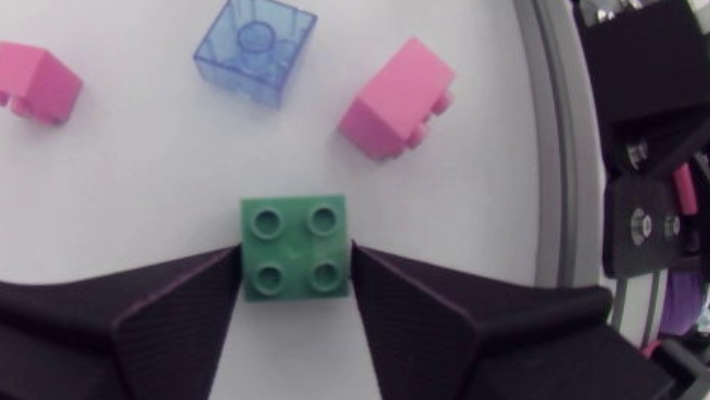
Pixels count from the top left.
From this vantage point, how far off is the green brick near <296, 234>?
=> Roughly 4.0 in.
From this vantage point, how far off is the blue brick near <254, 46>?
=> Roughly 3.8 in.
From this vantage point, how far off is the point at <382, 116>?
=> Roughly 3.8 in.
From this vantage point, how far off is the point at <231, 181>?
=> Roughly 4.5 in.
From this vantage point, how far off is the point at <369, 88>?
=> Roughly 3.8 in.
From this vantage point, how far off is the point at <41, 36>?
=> Roughly 3.7 in.
